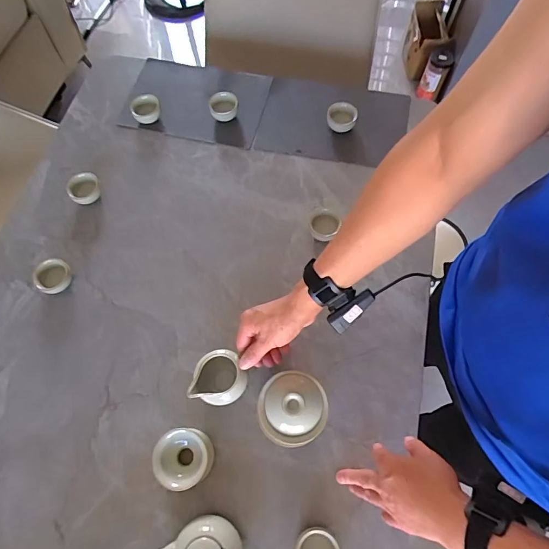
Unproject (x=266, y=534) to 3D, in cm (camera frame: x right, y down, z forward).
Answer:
(-1.1, 36.0, 54.7)

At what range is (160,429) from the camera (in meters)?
0.599

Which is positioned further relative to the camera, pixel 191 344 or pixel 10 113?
pixel 10 113

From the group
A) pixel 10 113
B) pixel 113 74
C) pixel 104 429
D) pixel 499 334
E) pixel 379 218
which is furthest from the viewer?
pixel 10 113

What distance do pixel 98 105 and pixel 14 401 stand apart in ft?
1.972

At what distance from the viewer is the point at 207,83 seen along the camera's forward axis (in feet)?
2.692

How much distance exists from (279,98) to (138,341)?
551 millimetres

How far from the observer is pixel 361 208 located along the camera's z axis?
0.442 meters

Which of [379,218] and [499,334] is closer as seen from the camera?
[499,334]

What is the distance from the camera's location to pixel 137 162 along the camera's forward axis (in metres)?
0.790

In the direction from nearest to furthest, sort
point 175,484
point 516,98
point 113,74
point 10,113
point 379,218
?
point 516,98 → point 379,218 → point 175,484 → point 113,74 → point 10,113

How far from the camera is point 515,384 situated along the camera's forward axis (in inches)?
13.73

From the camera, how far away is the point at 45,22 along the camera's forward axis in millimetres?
1459

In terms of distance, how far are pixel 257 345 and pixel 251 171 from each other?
36.9 cm

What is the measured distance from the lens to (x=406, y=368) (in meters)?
0.622

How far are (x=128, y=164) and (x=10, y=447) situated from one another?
528 millimetres

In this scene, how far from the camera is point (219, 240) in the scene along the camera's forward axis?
0.718 m

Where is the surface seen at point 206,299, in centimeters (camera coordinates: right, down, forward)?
(-11.6, 4.3, 67.9)

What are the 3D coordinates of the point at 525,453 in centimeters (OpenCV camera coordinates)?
(24.2, 17.2, 38.0)

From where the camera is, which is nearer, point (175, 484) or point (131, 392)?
point (175, 484)

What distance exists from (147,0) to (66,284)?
1.983 meters

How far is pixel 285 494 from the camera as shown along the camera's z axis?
0.565 meters

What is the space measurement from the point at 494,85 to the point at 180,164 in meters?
0.605
